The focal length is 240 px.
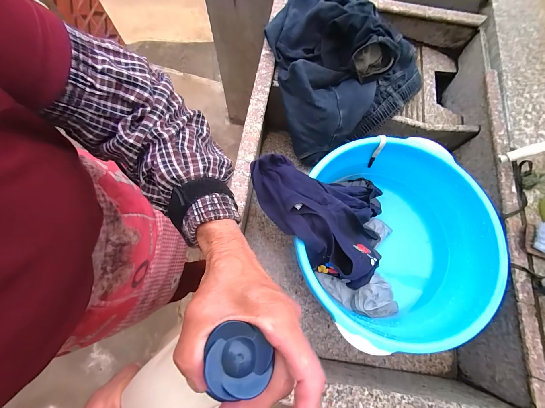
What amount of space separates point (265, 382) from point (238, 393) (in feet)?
0.054

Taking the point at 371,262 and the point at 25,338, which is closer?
the point at 25,338

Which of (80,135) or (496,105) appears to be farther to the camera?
(496,105)

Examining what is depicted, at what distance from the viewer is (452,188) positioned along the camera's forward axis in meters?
0.568

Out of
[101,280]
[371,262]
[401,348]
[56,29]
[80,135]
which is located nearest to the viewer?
[56,29]

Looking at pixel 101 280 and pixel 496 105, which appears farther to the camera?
pixel 496 105

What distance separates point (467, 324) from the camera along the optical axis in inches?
18.10

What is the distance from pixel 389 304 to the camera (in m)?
0.589

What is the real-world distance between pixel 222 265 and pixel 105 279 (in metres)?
0.238

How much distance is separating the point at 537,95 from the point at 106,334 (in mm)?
1113

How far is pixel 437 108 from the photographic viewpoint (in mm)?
697

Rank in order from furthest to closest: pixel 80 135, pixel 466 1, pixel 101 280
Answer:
1. pixel 466 1
2. pixel 101 280
3. pixel 80 135

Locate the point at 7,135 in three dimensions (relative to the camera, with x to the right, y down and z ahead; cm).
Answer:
(-16.9, -4.4, 15.5)

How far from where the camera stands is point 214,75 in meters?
2.054

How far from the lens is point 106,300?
1.093ft

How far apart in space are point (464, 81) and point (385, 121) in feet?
1.058

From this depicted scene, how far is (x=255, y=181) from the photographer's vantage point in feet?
1.604

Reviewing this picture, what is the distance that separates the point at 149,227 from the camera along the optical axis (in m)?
0.424

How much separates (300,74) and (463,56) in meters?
0.593

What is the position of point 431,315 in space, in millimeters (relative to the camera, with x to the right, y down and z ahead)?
(341, 238, 523)

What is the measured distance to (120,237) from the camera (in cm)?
33.7

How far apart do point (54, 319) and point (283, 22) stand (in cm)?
67.6

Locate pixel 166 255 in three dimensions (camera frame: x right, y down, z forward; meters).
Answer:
(-0.244, 0.119, 0.565)
